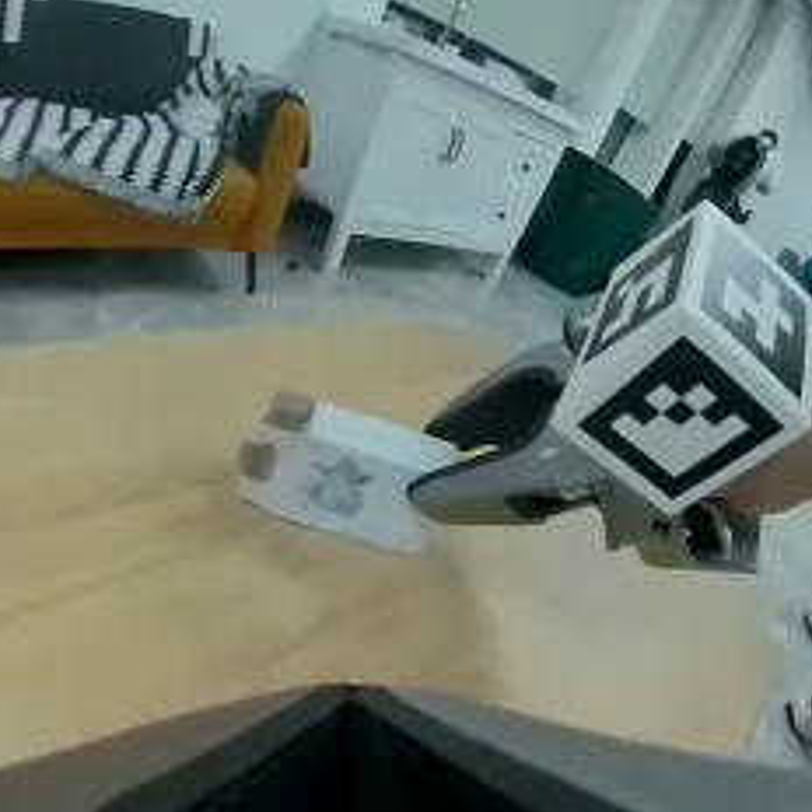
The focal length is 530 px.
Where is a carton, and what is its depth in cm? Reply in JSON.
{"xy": [341, 467], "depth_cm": 29.2}
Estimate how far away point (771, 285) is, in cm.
15.9
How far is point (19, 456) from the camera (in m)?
0.285
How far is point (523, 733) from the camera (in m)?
0.080
